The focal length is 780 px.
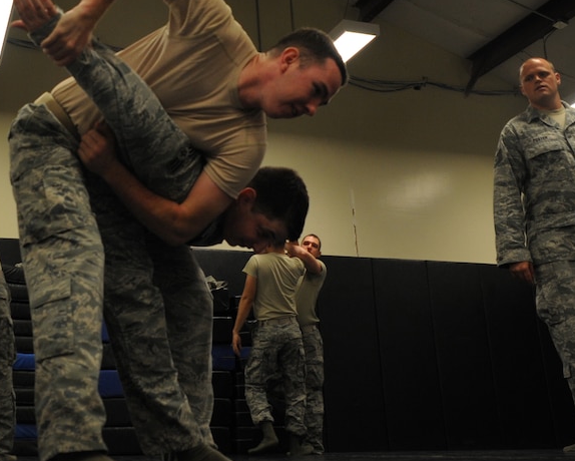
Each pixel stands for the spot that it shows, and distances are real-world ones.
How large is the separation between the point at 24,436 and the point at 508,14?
19.2 feet

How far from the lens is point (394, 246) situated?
7923 millimetres

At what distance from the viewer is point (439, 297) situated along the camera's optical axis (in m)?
7.17

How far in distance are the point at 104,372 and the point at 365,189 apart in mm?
3560

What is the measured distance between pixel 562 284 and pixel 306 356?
269 centimetres

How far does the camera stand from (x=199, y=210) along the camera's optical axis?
60.9 inches

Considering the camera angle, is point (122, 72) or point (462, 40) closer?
point (122, 72)

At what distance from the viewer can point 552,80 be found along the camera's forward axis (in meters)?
3.14

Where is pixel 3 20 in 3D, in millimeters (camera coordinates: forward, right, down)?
(5486, -2029, -1499)

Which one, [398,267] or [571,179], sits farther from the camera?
[398,267]

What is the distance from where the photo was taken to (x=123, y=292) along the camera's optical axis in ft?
5.37

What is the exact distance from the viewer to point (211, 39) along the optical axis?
1596mm

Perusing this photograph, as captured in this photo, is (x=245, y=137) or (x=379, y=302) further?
(x=379, y=302)

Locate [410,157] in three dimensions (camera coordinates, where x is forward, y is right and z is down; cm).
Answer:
(828, 131, -78)

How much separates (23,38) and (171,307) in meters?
5.90

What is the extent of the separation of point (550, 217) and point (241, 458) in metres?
2.10

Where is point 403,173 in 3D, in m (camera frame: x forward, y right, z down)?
(8.18, 1.22, -0.60)

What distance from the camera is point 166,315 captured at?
1803mm

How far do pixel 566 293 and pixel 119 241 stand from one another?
171cm

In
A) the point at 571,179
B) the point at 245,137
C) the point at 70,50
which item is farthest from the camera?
the point at 571,179

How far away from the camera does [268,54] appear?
1.64m

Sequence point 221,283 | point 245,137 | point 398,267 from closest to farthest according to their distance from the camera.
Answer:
1. point 245,137
2. point 221,283
3. point 398,267

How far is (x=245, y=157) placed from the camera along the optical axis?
62.2 inches
